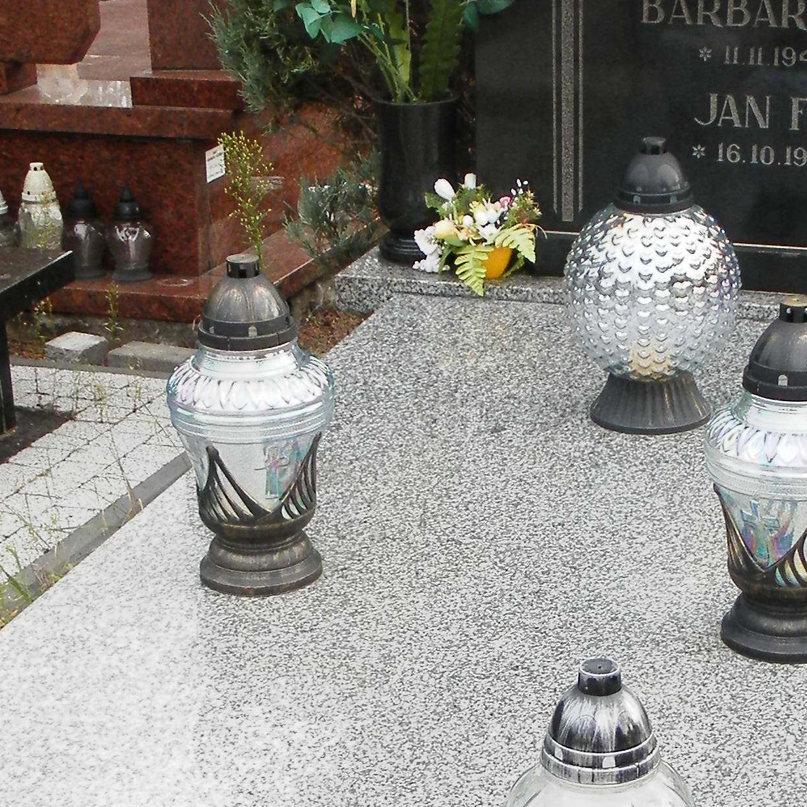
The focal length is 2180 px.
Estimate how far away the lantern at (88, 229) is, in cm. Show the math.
Edges: (75, 186), (101, 274)
Physical size ≈ 18.2 cm
Size in pixels = √((101 − 75)² + (274 − 186)²) = 92 px
Distance = focal length × physical size / size in pixels = 2180 × 18.2 / 92 = 431.3 cm
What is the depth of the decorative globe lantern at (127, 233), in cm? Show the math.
Edges: (126, 184), (125, 280)
Physical size ≈ 19.0 cm
Size in pixels = √((126 − 125)² + (280 − 184)²) = 96 px
Distance = focal length × physical size / size in pixels = 2180 × 19.0 / 96 = 431.5 cm
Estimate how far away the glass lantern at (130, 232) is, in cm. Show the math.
Edges: (125, 184), (125, 281)
Physical size ≈ 19.1 cm
Size in pixels = 281 − 184 = 97 px
Distance = focal length × physical size / size in pixels = 2180 × 19.1 / 97 = 429.3 cm
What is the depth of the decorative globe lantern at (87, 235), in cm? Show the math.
Edges: (75, 184), (102, 273)
Physical size ≈ 18.3 cm
Size in pixels = √((102 − 75)² + (273 − 184)²) = 93 px
Distance = focal length × physical size / size in pixels = 2180 × 18.3 / 93 = 429.0 cm
